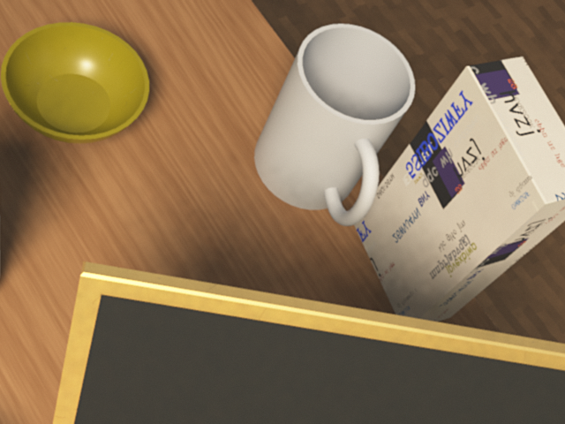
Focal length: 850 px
distance from the point at <26, 39> to the box at <473, 192> is roughly 30.8 centimeters
Seen from the camera, the box at <473, 192> lies at a depth of 46.7 centimeters.
The mug at <327, 140> sits 52.3 centimeters from the camera.
Relative to the point at <122, 290>, the bowl at <74, 82> is further back by 25.9 centimeters.
The point at <384, 16> and the point at <176, 355> differ in depth, and the closer of them is the point at <176, 355>.
